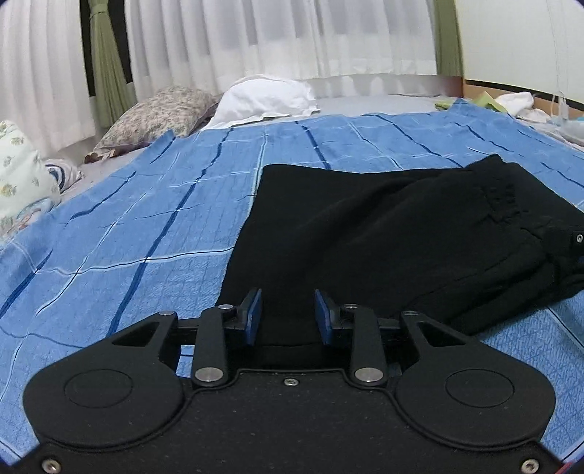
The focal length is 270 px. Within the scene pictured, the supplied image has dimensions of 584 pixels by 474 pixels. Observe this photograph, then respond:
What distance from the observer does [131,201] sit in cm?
39.6

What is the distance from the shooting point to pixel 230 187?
1.214 ft

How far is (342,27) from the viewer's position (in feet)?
4.208

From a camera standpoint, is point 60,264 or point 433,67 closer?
point 60,264

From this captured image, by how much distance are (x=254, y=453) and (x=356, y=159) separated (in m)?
0.406

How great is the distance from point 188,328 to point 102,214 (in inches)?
15.32

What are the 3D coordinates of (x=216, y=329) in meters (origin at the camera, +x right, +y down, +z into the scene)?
(-0.024, 0.033, 0.082)

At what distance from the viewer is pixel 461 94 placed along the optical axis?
139.6 centimetres

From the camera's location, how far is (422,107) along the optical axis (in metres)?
0.980

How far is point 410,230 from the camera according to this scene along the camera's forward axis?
0.632 feet

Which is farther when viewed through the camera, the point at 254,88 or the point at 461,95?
the point at 461,95

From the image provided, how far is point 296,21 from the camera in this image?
1251 mm

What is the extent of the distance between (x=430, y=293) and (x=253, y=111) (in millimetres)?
982

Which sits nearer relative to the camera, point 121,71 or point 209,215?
point 209,215

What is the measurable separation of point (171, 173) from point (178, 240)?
0.936 ft

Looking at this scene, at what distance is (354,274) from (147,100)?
1.288m

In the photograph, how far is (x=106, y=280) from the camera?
21.2 cm

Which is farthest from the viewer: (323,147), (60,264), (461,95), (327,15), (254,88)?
(461,95)

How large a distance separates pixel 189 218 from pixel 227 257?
0.105 m

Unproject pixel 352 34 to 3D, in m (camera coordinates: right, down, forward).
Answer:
(0.375, -1.169, 1.307)

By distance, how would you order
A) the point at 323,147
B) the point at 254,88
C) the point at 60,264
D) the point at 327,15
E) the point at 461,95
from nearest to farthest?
the point at 60,264 < the point at 323,147 < the point at 254,88 < the point at 327,15 < the point at 461,95

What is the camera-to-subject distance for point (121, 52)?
1241mm

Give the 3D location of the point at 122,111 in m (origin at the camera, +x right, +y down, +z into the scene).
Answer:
(-1.068, -0.743, 1.371)
